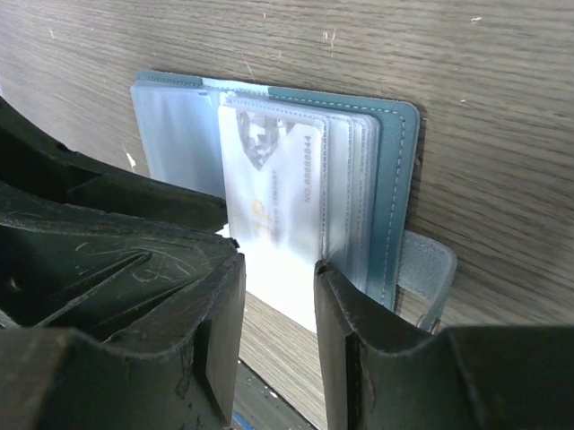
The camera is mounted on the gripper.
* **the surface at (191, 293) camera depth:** 103 mm.
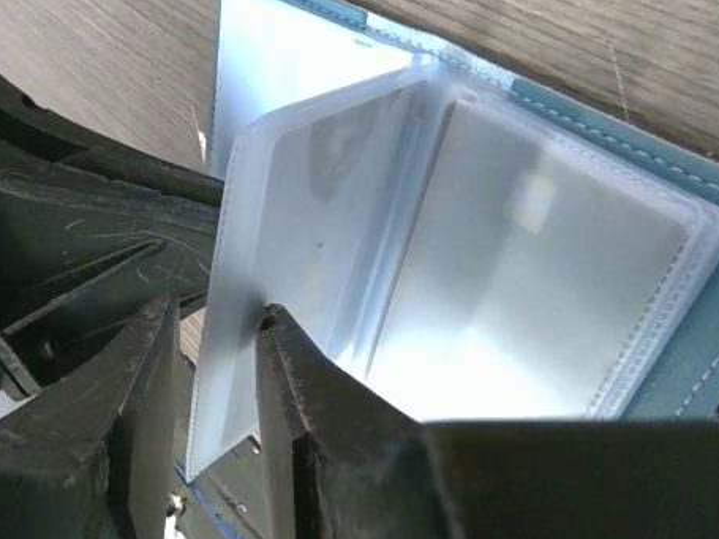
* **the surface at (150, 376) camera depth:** 99 mm.
